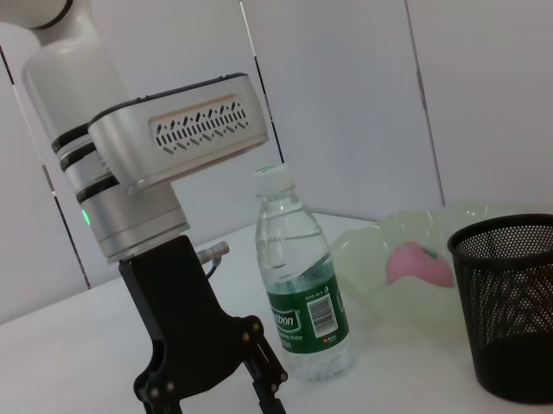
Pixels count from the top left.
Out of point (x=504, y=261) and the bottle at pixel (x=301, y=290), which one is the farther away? the bottle at pixel (x=301, y=290)
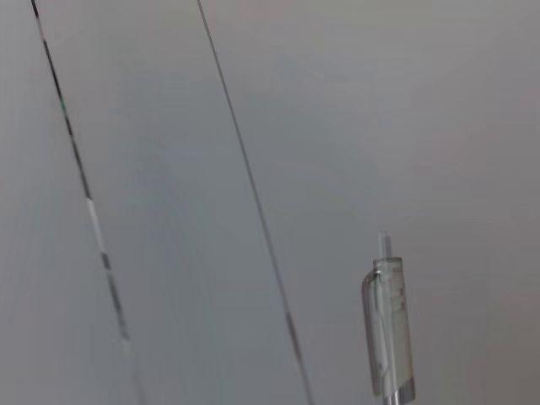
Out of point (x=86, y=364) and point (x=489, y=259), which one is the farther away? point (x=86, y=364)
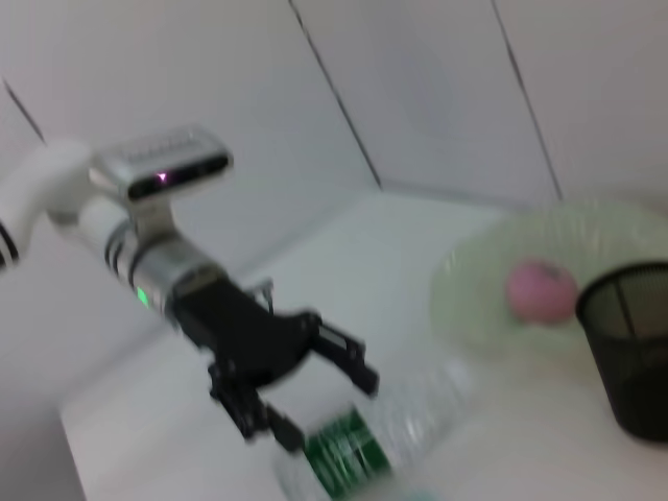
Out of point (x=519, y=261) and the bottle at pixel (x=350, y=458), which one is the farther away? point (x=519, y=261)
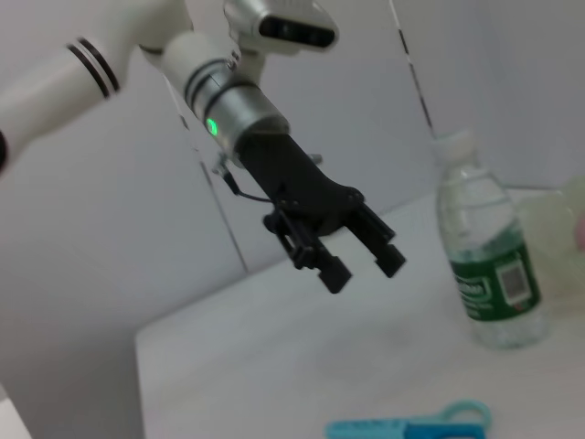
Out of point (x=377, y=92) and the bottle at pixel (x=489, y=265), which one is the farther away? point (x=377, y=92)
